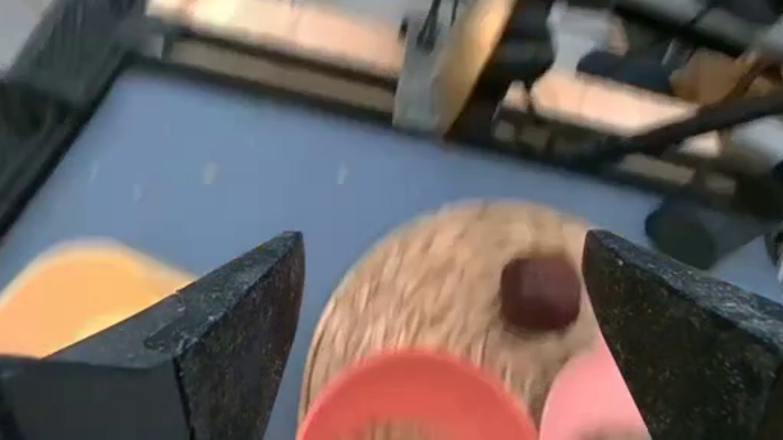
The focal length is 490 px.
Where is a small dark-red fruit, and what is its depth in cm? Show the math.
Pixel: (540, 290)
Edges: (540, 256), (540, 331)
Size in the image = 331 - 256 = 75 px
Actual size ≈ 5.6 cm
Depth = focal length · actual size / size in the image = 490 · 5.6 / 75 = 36.6 cm
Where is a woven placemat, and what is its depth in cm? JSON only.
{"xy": [420, 283], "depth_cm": 41.9}
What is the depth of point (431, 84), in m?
0.553
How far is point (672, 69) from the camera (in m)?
1.390
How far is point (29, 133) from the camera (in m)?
0.456
